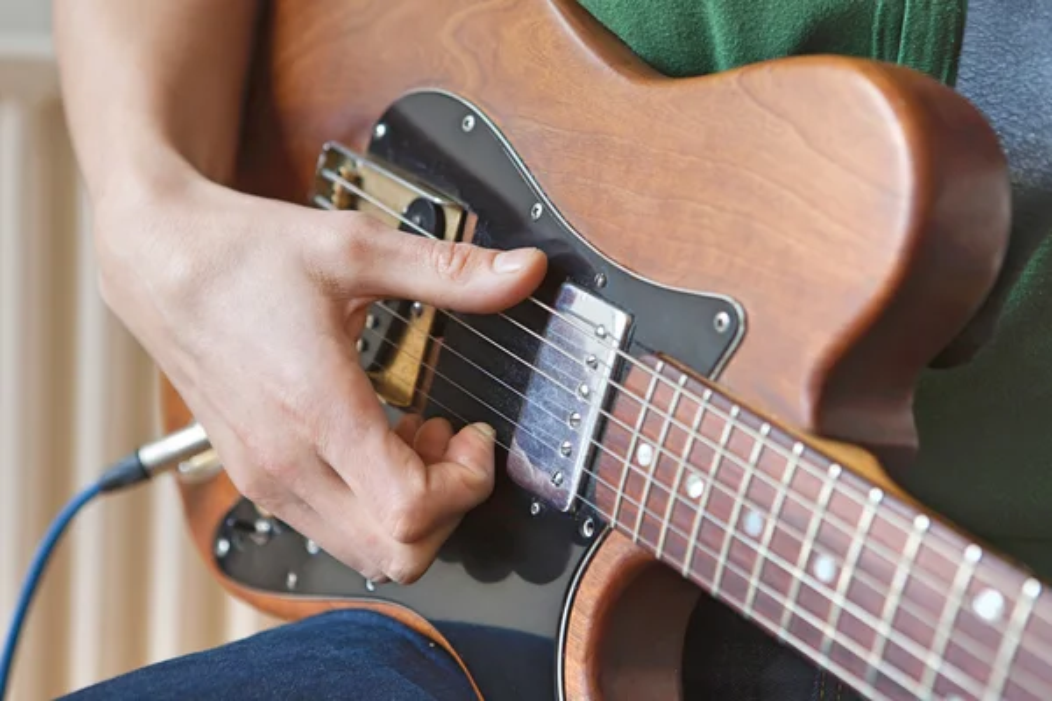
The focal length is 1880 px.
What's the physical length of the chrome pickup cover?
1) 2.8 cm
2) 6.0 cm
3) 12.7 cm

2) 6.0 cm

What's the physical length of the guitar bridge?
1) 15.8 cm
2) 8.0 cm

2) 8.0 cm

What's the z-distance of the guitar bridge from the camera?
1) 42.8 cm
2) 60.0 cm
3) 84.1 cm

2) 60.0 cm

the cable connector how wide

1.2 cm

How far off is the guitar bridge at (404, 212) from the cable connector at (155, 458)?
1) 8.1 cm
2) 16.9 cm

2) 16.9 cm

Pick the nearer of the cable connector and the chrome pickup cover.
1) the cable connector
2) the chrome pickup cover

2) the chrome pickup cover

